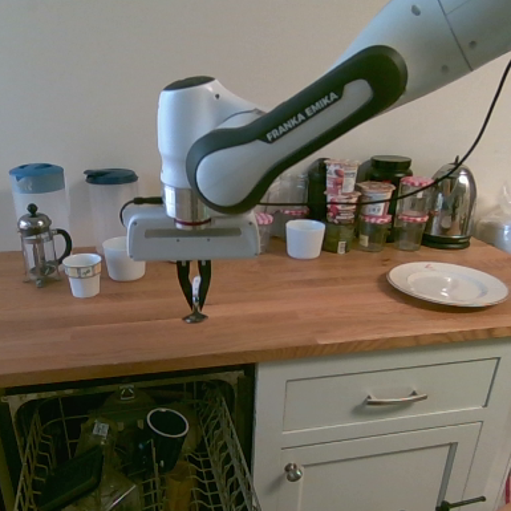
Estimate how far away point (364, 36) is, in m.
0.533
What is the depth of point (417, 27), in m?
0.513
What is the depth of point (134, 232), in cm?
77.9
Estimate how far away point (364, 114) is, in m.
0.538
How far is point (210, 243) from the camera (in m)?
0.790
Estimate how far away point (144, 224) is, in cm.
77.3
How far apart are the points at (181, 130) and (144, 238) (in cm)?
17.6
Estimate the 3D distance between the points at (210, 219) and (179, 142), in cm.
12.9
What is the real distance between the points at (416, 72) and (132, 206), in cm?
41.0
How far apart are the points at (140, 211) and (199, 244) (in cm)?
9.9
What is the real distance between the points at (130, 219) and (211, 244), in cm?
12.4
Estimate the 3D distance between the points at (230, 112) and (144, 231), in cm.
21.4
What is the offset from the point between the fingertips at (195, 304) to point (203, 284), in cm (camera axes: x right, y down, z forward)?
1.3, -3.1, -3.4
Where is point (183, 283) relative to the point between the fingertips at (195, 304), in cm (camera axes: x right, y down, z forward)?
-1.8, -3.3, -3.6
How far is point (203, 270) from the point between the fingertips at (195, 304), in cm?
7.4
